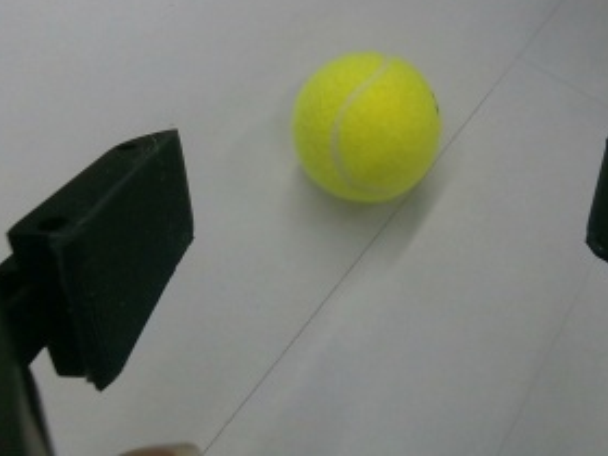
The estimated width of the tennis ball at pixel (365, 107) is 6.3 centimetres.
